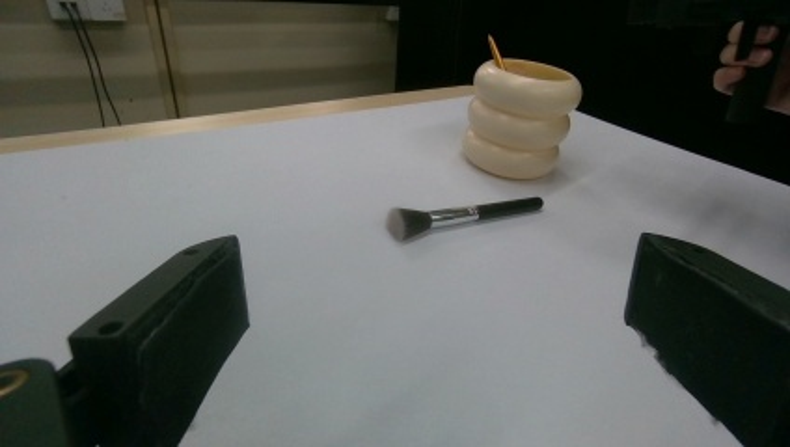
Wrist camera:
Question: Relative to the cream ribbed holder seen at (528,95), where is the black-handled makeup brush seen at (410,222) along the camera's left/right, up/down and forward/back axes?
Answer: 106 millimeters left, 112 millimeters down, 60 millimeters back

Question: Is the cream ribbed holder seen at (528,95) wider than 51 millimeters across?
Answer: Yes

